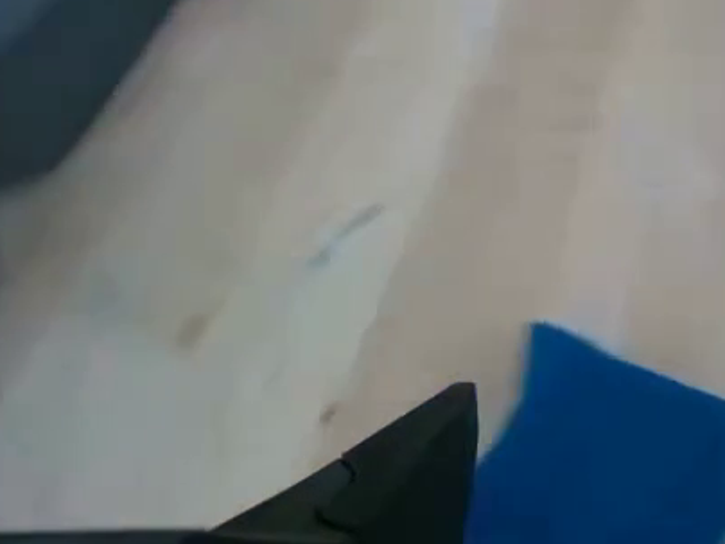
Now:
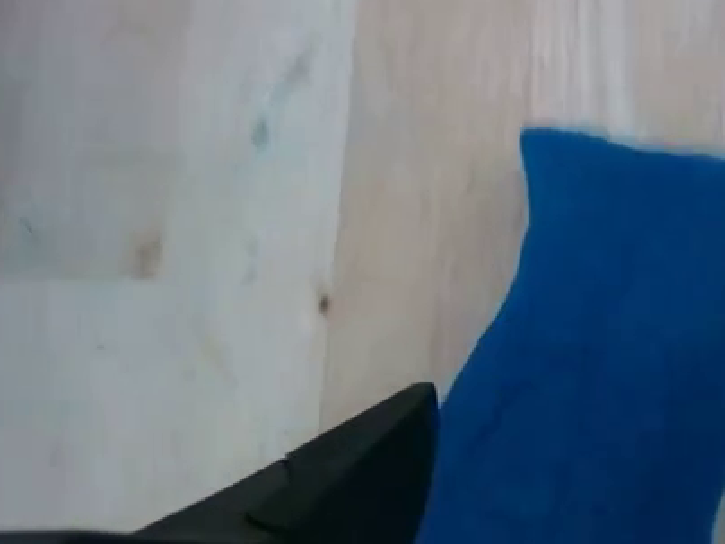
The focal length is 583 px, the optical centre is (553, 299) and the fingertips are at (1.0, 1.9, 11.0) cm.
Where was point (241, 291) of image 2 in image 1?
[261, 389]
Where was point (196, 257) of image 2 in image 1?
[232, 348]
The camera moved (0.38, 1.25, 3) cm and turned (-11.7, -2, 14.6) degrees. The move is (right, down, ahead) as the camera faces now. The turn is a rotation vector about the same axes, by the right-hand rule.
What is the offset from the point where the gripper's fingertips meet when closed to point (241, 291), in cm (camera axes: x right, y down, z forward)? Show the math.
Same point in image 1: (261, 389)
Lens distortion: small
Without the rotation = (261, 389) rotated by (11.7, 2, -14.6) degrees = (308, 335)
Shift in x = 308 − 241 = 67 px
Pixels from centre = 308 − 553 = -245 px
Depth = (focal length × move right − pixels from centre × move ahead) / shift = (583 × 0.38 − (-245) × 3) / 67 = (221.54 − (-735)) / 67 = 956.54 / 67 = 14.3 cm
Right of the camera = (x − centre x) × depth / focal length = (241 − 553) × 14.3 / 583 = -7.7 cm
Down from the camera = (y − centre y) × depth / focal length = (291 − 299) × 14.3 / 583 = -0.2 cm
From the fingertips = (right, down, depth) − fingertips = (-7.7, -0.2, 14.3) − (1.0, 1.9, 11.0) = (-8.7, -2.1, 3.3) cm
Between the fingers? no
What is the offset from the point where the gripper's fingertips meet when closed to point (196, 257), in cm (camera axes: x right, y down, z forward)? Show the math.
Same point in image 1: (232, 348)
Lens distortion: small
Without the rotation = (232, 348) rotated by (11.7, 2, -14.6) degrees = (268, 305)
Shift in x = 268 − 196 = 72 px
Pixels from centre = 268 − 553 = -285 px
Depth = (focal length × move right − pixels from centre × move ahead) / shift = (583 × 0.38 − (-285) × 3) / 72 = (221.54 − (-855)) / 72 = 1076.54 / 72 = 15.0 cm
Right of the camera = (x − centre x) × depth / focal length = (196 − 553) × 15.0 / 583 = -9.2 cm
Down from the camera = (y − centre y) × depth / focal length = (257 − 299) × 15.0 / 583 = -1.1 cm
From the fingertips = (right, down, depth) − fingertips = (-9.2, -1.1, 15.0) − (1.0, 1.9, 11.0) = (-10.2, -3.0, 4.0) cm
Between the fingers? no
